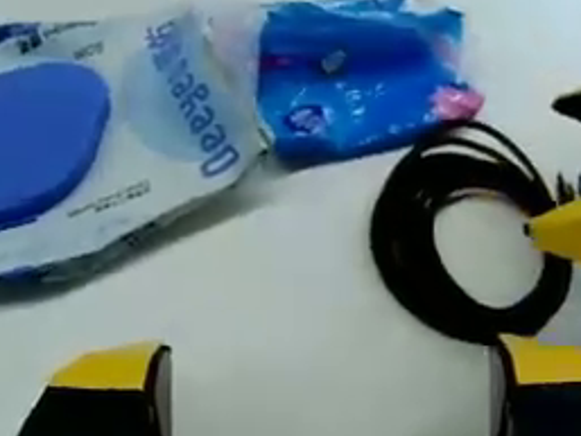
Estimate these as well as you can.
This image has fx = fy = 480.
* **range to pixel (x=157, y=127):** 19.1 cm.
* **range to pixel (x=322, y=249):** 19.4 cm.
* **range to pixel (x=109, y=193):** 17.2 cm.
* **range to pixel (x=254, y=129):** 18.3 cm.
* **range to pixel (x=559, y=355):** 9.6 cm.
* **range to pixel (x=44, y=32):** 19.8 cm.
